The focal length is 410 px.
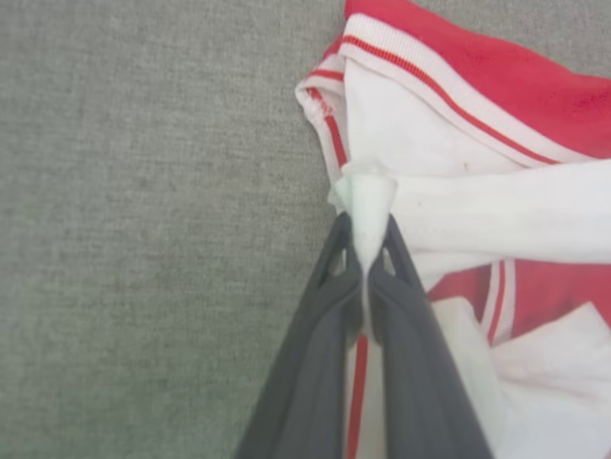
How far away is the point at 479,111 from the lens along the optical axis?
15.2cm

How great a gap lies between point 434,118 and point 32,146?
13.1 centimetres

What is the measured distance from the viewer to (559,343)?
0.136m

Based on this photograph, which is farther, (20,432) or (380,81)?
(380,81)

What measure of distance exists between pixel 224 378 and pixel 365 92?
105 mm

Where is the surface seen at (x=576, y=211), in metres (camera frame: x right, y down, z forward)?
(0.106, -0.007, 0.147)

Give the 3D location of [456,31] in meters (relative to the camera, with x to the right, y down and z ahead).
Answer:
(0.060, -0.081, 0.154)

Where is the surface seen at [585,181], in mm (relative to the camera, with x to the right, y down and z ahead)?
(111, -18, 148)

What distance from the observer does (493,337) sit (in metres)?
0.142

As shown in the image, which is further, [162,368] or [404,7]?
[404,7]

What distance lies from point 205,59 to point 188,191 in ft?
0.156

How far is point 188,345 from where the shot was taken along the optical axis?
13.4 cm

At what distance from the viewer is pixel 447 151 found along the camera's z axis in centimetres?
14.9

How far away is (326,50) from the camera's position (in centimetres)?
15.3

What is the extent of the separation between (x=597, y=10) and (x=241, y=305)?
0.218 m

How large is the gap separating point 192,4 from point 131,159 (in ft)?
0.201

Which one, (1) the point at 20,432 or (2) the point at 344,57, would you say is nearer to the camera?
(1) the point at 20,432

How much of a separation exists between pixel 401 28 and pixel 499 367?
0.128 metres

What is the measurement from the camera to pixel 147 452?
13.0 centimetres

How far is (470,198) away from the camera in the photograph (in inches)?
5.63

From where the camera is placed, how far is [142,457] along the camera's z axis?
13.0 centimetres
